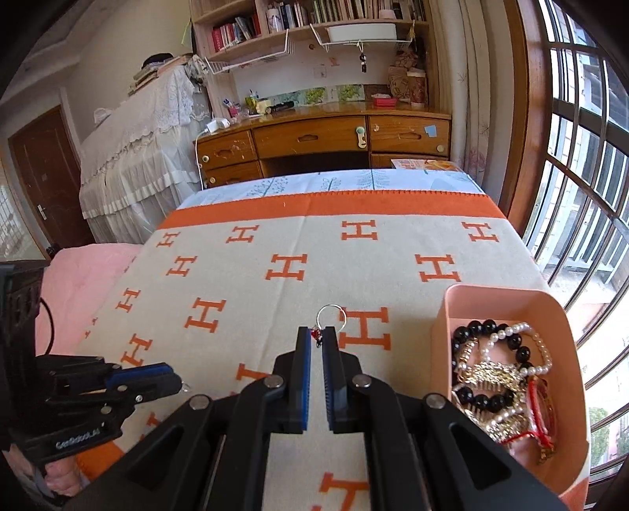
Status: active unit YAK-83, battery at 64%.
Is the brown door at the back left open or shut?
Shut
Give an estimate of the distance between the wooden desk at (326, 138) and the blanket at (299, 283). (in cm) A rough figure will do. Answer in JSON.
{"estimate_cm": 83}
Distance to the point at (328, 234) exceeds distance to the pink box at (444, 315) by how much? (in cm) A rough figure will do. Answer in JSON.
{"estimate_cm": 16}
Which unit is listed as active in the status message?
YAK-83
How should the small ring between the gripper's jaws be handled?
Grip it gently and avoid bending it
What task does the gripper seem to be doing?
Sorting jewelry
